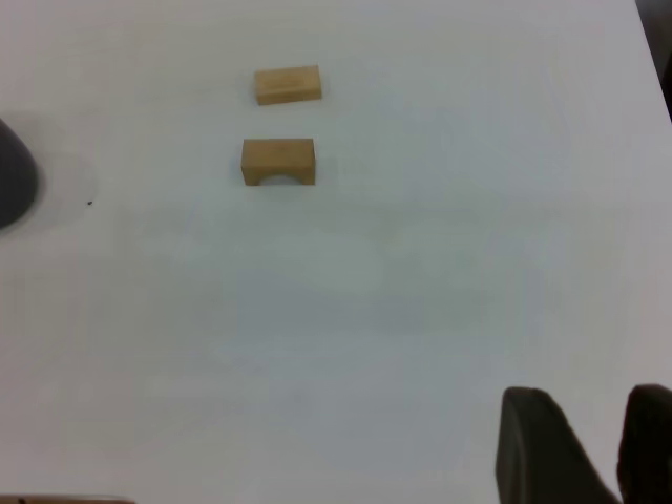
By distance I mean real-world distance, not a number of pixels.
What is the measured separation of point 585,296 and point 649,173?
0.137m

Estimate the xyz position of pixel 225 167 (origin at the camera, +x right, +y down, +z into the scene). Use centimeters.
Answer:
(-9.2, -7.9, 55.7)

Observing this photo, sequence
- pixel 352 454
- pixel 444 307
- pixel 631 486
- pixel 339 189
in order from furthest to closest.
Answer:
1. pixel 339 189
2. pixel 444 307
3. pixel 352 454
4. pixel 631 486

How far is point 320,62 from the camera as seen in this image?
615 mm

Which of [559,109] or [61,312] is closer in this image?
[61,312]

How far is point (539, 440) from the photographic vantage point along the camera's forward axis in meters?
0.101

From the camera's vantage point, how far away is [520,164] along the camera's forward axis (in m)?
0.554

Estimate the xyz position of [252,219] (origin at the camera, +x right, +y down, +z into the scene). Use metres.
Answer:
(-0.065, -0.031, 0.532)

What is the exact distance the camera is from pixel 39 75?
0.611m

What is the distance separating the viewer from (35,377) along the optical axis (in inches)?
18.49

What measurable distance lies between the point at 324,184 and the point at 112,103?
0.216 meters

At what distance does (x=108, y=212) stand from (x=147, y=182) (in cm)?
4.2

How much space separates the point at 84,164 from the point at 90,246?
0.084m

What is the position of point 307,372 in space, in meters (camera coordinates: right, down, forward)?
(-0.017, 0.084, 0.468)

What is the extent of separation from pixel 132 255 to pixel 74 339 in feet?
0.259

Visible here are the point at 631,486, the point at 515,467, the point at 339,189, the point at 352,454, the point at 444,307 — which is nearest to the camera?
the point at 515,467

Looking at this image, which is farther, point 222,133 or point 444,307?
point 222,133

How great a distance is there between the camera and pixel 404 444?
443 millimetres

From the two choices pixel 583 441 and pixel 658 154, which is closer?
pixel 583 441

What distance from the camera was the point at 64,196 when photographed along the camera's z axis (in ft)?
1.787

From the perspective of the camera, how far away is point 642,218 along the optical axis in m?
0.526

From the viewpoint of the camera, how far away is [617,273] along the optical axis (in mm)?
503

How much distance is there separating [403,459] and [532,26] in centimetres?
43.9
